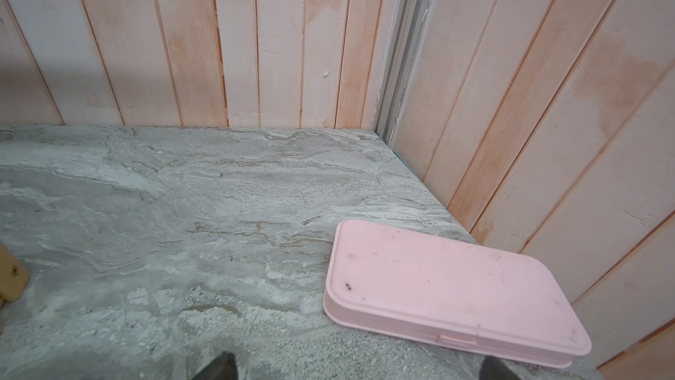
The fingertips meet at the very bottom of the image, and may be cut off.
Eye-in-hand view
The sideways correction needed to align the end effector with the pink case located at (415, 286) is 4.4 centimetres to the right.
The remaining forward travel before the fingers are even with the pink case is 9.9 centimetres.
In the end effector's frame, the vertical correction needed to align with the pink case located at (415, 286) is 4.6 centimetres down.
